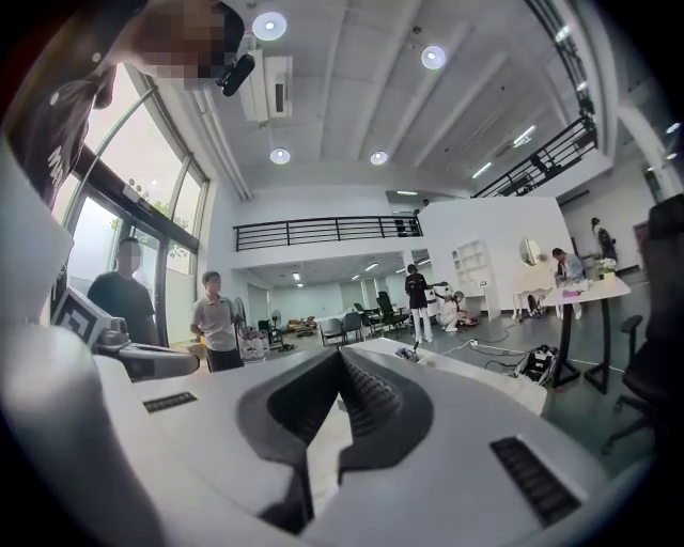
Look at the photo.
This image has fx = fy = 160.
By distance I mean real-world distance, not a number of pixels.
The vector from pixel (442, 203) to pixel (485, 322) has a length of 3.40 meters.
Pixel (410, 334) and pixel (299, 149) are 6.27 meters apart.
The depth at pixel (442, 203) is 4.14 meters.
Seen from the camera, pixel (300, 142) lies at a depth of 4.19 meters.
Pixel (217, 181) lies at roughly 3.11 meters from the camera.
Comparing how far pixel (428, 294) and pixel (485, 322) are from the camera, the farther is pixel (428, 294).
